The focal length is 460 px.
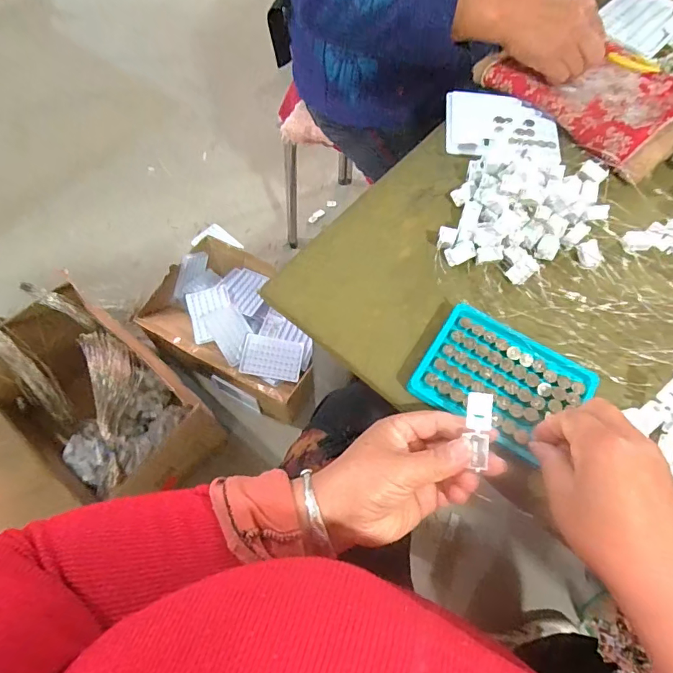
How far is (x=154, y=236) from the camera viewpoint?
4.808 feet

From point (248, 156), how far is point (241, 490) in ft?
4.637

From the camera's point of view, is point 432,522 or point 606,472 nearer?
point 606,472

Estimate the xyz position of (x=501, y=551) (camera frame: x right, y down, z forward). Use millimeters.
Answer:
(356, 465, 985)

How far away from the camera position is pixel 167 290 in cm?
115.6

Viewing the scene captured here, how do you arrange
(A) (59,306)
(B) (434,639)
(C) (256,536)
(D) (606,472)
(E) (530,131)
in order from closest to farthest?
1. (B) (434,639)
2. (D) (606,472)
3. (C) (256,536)
4. (E) (530,131)
5. (A) (59,306)

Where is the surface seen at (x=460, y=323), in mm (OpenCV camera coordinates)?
(109, -11, 401)

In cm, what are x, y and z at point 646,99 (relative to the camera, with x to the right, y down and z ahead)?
(36.2, -27.7, 53.3)

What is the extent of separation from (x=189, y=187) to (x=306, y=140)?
2.310ft

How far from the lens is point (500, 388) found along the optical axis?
1.234ft

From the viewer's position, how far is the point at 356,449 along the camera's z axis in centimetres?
34.4

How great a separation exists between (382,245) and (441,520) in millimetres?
768

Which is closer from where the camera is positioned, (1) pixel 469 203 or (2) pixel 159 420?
(1) pixel 469 203

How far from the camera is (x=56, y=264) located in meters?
1.360

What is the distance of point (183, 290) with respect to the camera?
1190 millimetres

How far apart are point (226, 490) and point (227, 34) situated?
6.654 ft

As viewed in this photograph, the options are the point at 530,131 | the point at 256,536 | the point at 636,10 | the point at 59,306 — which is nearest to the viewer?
the point at 256,536

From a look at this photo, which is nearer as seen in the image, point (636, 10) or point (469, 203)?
point (469, 203)

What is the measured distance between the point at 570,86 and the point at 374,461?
50.9cm

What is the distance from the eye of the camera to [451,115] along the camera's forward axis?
54.0 cm

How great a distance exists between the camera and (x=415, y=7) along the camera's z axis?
0.527m

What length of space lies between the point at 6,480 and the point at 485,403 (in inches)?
38.43

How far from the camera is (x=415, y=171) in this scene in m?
0.510
